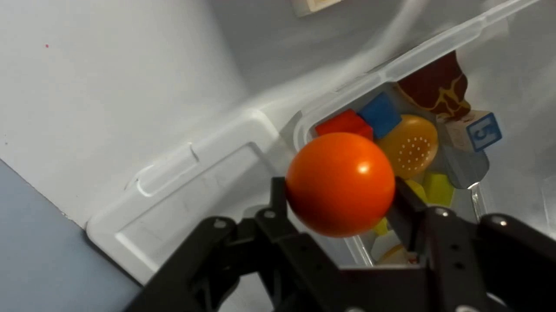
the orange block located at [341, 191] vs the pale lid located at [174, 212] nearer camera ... the orange block
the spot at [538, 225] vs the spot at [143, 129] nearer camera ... the spot at [143, 129]
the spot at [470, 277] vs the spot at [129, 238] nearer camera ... the spot at [470, 277]
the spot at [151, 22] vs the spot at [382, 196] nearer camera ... the spot at [382, 196]
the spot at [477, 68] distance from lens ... 31.1 centimetres
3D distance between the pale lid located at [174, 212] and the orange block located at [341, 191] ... 22.2 centimetres
